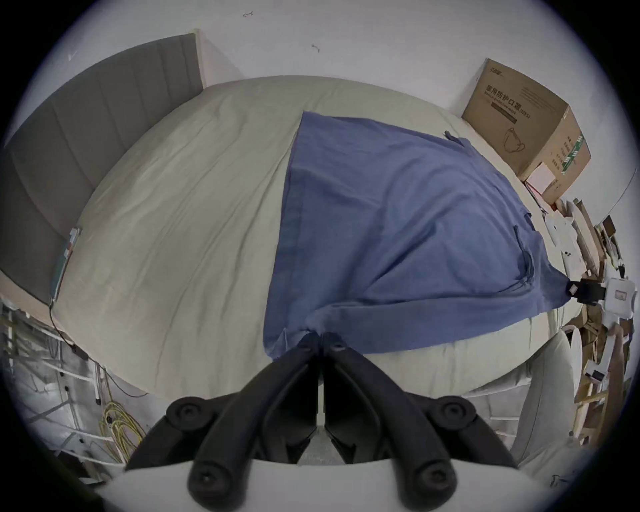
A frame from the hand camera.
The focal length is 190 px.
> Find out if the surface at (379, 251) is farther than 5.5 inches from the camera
Yep
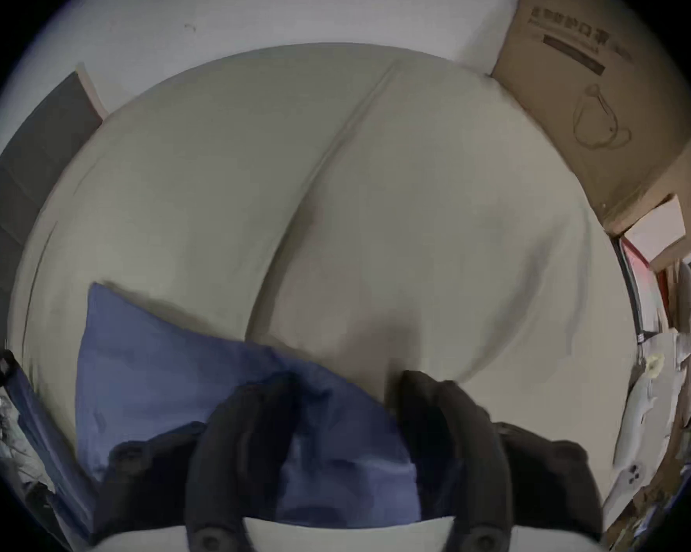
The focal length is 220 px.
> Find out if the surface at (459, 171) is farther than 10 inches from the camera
Nope
